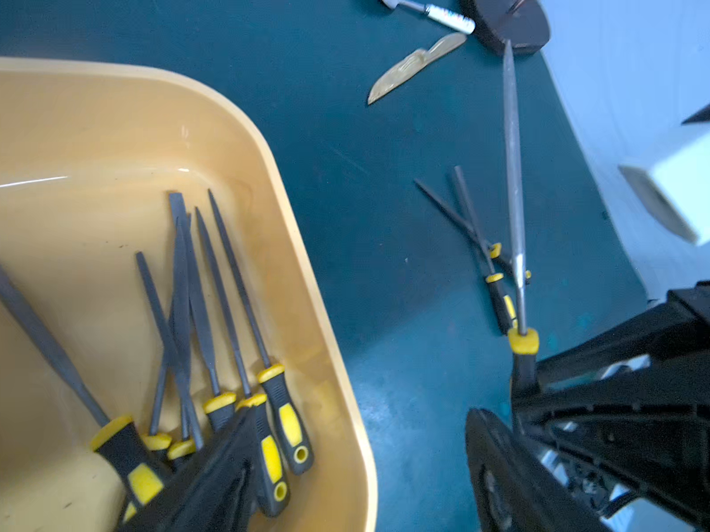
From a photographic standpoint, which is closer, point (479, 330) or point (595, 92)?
point (479, 330)

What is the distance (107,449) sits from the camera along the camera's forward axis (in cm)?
14.0

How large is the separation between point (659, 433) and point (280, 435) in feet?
0.585

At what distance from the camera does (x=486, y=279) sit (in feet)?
1.013

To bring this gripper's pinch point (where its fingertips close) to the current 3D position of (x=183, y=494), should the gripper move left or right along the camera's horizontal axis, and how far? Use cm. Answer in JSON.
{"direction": "left", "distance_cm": 3.9}

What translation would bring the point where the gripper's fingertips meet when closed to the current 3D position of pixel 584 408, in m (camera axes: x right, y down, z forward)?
(0.094, 0.009, 0.029)

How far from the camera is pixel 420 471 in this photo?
22.9cm

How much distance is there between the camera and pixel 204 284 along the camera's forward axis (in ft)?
0.619

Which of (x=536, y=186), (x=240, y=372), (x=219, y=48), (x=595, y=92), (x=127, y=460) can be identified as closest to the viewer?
(x=127, y=460)

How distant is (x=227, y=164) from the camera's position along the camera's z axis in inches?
7.61

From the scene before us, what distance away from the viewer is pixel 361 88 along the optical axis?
0.291 meters

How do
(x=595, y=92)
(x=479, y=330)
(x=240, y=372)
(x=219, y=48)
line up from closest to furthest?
(x=240, y=372), (x=219, y=48), (x=479, y=330), (x=595, y=92)

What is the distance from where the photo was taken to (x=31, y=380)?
5.73 inches

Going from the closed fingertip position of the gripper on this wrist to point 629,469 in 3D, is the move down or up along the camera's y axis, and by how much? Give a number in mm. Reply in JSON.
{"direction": "down", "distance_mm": 29}

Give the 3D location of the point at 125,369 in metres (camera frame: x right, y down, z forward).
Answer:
(-0.120, 0.050, 0.162)

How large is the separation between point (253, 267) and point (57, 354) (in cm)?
10.0

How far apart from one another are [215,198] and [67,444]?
0.458 ft

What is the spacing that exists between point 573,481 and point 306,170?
1.049 ft

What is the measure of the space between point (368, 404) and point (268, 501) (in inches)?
3.30

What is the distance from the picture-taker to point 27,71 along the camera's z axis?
118 millimetres

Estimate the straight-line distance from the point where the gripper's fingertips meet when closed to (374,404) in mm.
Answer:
138

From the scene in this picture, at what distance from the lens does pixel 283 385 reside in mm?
185

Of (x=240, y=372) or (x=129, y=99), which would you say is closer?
(x=129, y=99)

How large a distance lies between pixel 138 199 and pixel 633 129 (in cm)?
68.7

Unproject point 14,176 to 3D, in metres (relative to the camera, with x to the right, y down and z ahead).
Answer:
(-0.170, -0.042, 0.155)

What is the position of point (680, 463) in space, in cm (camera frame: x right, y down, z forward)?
(12.7, 7.2, 11.2)
